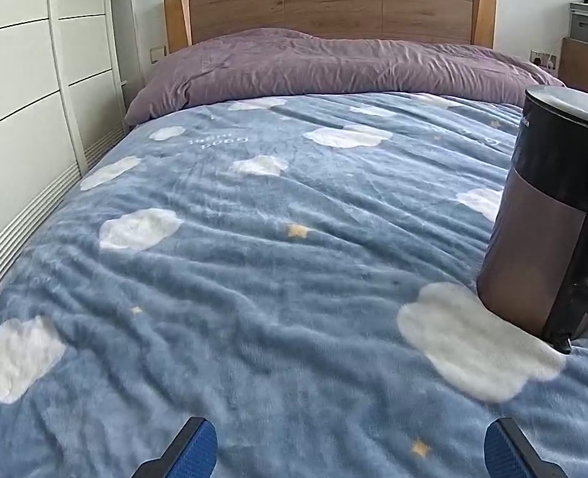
If you measured from the camera, would pixel 446,345 or pixel 394,77 be closer? Tell me briefly.
Going with pixel 446,345.
If you measured from the camera, would pixel 102,43 or pixel 383,124 be closer? Tell me briefly.
Going with pixel 383,124.
If you measured from the camera, would pixel 470,315 or pixel 439,27 be closer? Tell me briefly.
Going with pixel 470,315.
Can you measure pixel 383,124 to pixel 102,43? Roughly is fine. Tell me briefly.
Somewhere around 1418 mm.
What's the camera depth reading for pixel 173,313? Roughly is fine. Tell me briefly.
That's 400 mm.
